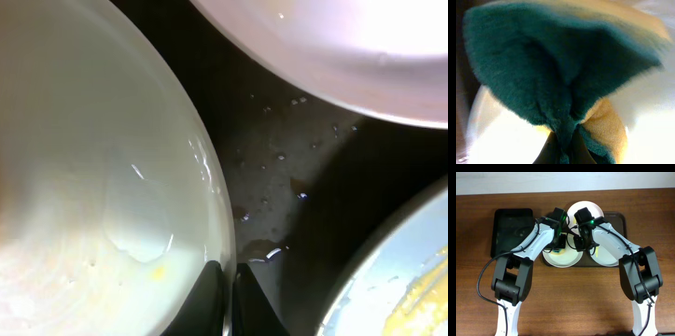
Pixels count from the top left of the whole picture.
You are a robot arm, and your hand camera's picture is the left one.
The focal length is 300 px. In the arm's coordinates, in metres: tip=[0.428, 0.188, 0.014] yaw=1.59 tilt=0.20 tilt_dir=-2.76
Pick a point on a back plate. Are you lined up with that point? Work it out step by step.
Back plate: pixel (380, 56)
Going straight down, the gripper lands at: (231, 252)
Error right in the image ≈ 0.044 m
Error up in the image ≈ 0.067 m
Image right, in the arm's axes = (cos(yaw), sin(yaw)) = (cos(1.59), sin(1.59)) = (-0.019, 1.000)
Image up, in the arm's axes = (-sin(yaw), cos(yaw)) = (-1.000, -0.019)
Move = error right × image right + error up × image up = 0.044 × (-0.019, 1.000) + 0.067 × (-1.000, -0.019) = (-0.068, 0.043) m
New position = tip + move = (0.428, 0.188) + (-0.068, 0.043) = (0.360, 0.231) m
Length of the move = √((-0.068)² + 0.043²) = 0.080 m
Lined up (within 0.02 m)? 0.080 ≥ 0.02, so no
